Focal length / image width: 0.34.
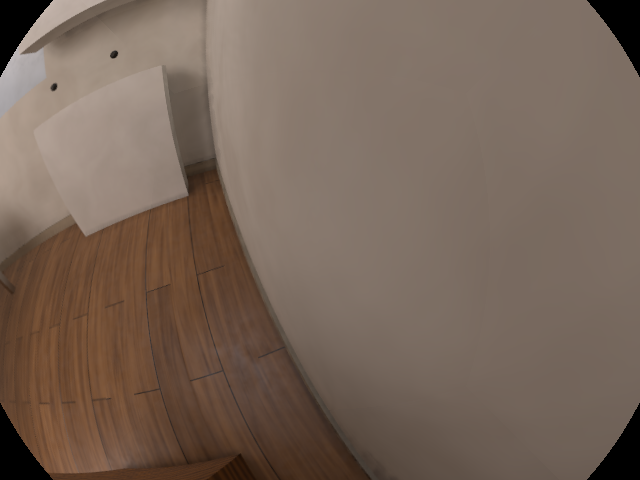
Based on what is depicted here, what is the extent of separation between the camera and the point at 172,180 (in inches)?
43.10

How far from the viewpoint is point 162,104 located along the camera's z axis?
0.762m

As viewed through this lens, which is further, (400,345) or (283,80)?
(283,80)

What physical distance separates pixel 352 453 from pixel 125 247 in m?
1.425

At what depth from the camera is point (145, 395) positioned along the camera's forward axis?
1.512 ft

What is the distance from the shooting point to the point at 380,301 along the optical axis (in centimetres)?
12.2

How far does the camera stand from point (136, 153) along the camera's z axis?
843 millimetres

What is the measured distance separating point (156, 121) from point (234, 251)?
0.856 m

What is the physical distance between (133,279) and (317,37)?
118.8 centimetres

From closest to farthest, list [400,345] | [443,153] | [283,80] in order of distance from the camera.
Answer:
1. [443,153]
2. [400,345]
3. [283,80]

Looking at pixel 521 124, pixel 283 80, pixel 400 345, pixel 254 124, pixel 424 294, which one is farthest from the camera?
pixel 254 124

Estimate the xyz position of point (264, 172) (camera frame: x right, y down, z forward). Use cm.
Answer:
(-7.2, -8.8, 26.6)

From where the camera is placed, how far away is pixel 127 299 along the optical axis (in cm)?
70.0

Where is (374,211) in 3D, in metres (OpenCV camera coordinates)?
(0.027, -0.014, 0.104)

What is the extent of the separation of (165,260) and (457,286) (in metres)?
1.155

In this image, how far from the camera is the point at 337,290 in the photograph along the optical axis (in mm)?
174

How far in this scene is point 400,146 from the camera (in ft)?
0.248

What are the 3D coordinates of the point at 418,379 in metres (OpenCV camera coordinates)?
(0.061, 0.087, 0.105)

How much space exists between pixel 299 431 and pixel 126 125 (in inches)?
61.99

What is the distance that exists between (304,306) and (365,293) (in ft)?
0.576

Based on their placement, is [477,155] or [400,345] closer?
[477,155]

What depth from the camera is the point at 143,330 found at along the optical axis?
0.632 metres

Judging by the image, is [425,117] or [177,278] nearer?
[425,117]
